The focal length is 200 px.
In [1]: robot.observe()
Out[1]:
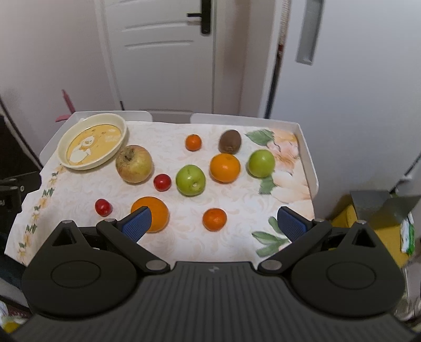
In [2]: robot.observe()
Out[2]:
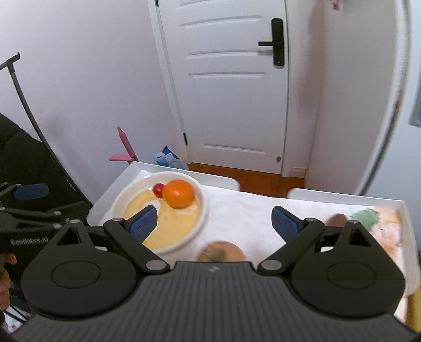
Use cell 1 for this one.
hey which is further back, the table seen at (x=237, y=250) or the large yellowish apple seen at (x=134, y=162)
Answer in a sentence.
The farther one is the large yellowish apple.

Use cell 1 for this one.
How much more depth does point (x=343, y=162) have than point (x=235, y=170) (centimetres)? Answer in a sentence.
Point (x=343, y=162) is 29.2 centimetres farther back.

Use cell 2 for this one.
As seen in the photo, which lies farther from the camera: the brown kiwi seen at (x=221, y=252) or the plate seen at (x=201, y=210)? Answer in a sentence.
The plate, it's more distant.

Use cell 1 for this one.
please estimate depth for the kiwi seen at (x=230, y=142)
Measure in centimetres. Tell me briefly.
About 40.8 centimetres.

